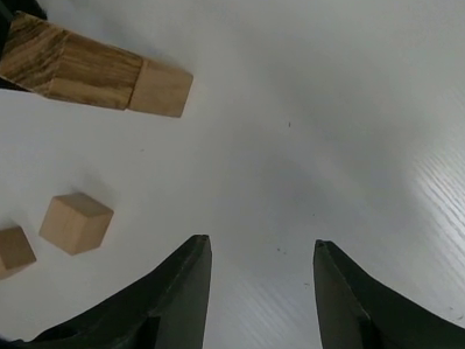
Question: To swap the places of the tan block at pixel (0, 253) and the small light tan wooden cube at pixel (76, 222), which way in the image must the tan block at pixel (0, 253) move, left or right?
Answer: Right.

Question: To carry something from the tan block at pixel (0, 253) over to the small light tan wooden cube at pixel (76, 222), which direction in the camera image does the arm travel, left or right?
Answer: Right.

